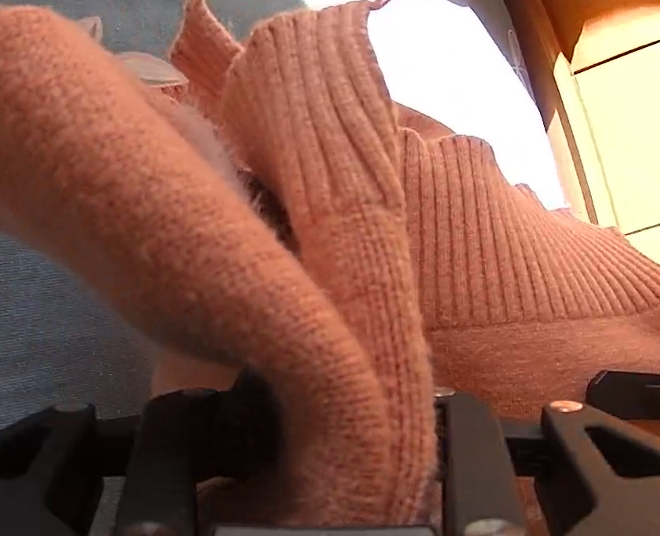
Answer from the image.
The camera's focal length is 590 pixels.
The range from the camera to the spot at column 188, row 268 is 8.0 cm.
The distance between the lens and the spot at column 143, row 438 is 8.5 cm.
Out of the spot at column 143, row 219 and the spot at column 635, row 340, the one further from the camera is the spot at column 635, row 340.
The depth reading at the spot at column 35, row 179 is 7.2 cm.
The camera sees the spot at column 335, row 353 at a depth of 8.8 cm.
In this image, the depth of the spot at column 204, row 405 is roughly 9.8 cm.
